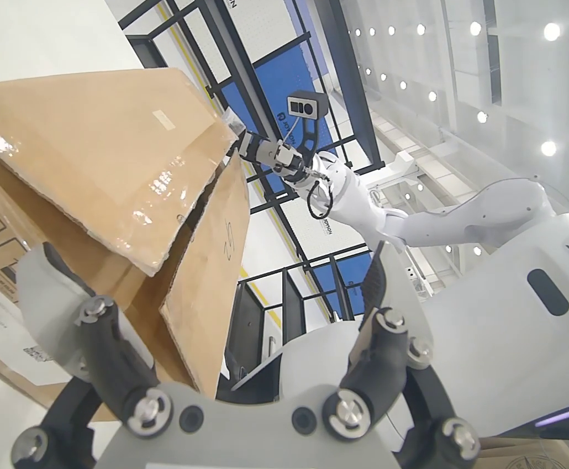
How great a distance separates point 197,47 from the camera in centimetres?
251.5

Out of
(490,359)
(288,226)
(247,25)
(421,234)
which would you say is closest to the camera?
(490,359)

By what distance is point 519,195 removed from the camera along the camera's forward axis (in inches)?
19.98

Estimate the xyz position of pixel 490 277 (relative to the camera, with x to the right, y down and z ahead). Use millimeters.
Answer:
(304, 63, 416)

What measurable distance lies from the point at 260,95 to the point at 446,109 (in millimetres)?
5302

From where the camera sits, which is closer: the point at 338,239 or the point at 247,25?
the point at 247,25

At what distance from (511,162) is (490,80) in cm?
132.2

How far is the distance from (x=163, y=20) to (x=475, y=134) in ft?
17.14

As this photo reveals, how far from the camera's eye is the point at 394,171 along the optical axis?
5470mm

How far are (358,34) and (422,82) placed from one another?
1.56 meters

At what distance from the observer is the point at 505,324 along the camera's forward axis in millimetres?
367

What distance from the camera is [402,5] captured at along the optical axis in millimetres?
4559

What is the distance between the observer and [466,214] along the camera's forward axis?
575 mm

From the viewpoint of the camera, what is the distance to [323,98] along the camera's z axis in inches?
16.86

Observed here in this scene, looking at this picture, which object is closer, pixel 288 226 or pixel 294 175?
pixel 294 175

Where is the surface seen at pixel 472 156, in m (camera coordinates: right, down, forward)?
(3.283, -1.371, 4.902)

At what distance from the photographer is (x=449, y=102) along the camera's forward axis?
493.9 centimetres

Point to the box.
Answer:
(76, 156)
